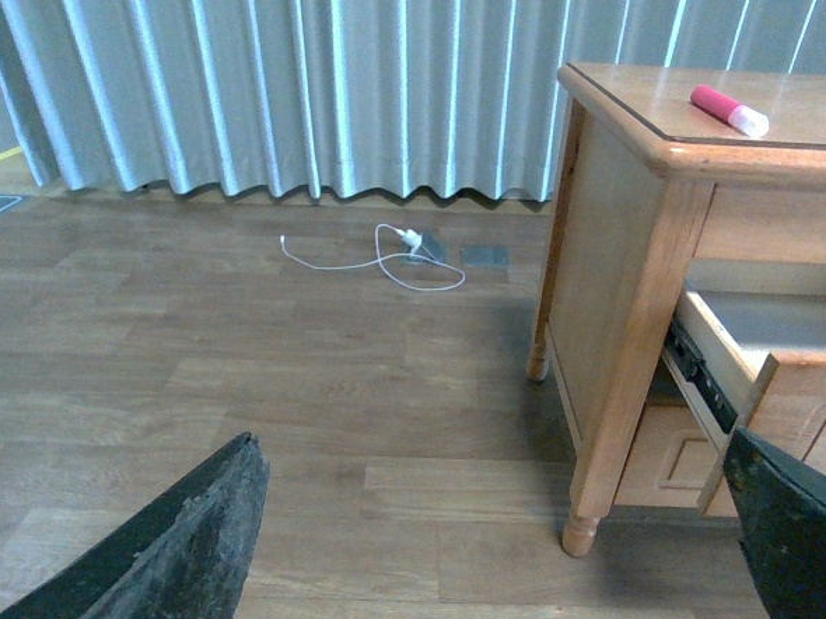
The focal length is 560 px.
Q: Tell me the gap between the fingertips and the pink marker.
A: 43.1cm
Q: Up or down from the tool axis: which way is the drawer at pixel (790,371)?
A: Down
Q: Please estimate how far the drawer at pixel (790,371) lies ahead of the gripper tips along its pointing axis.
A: 20.8cm
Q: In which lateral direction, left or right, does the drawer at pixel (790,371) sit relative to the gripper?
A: Right
